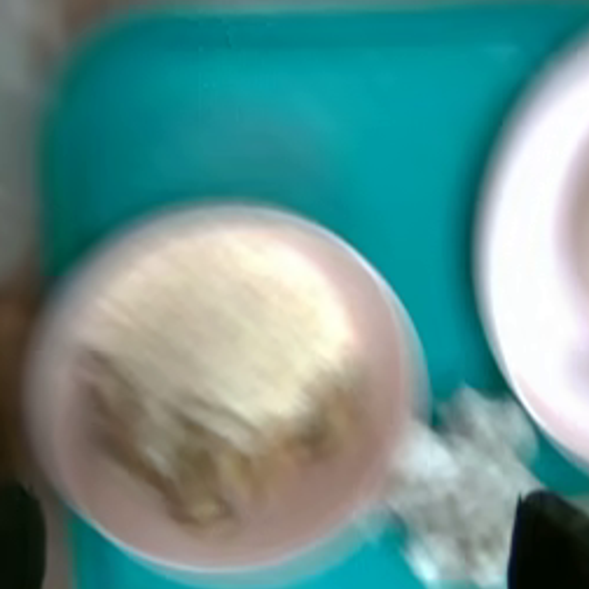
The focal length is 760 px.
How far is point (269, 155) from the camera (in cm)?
27.8
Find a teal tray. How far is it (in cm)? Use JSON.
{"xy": [316, 108], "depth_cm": 27.8}
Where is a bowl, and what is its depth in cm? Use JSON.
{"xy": [316, 503], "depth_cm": 26.2}
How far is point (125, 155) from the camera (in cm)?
26.9
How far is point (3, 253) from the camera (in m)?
0.267
